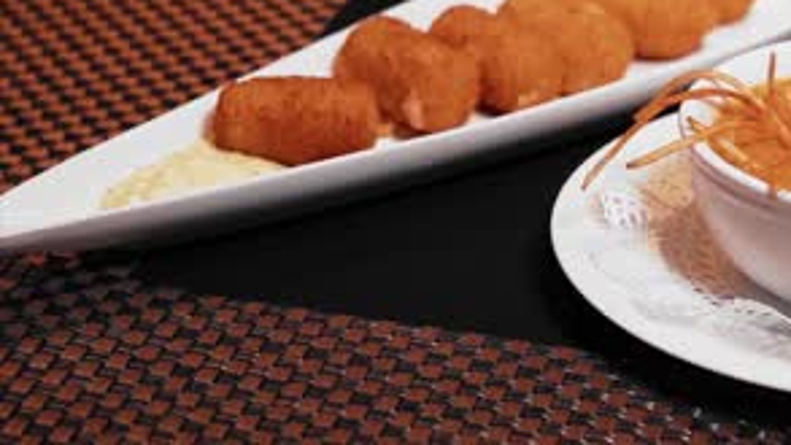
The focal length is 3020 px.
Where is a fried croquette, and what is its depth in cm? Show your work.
Location: (295, 117)
Opposite edges: (211, 120), (379, 117)
Apparent size = √((379 - 211)² + (120 - 117)²) = 168 px
True size ≈ 4.9 cm
Depth = focal length × true size / apparent size = 3020 × 4.9 / 168 = 88.1 cm
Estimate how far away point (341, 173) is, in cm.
87.4
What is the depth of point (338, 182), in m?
0.877
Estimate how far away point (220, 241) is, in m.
0.873
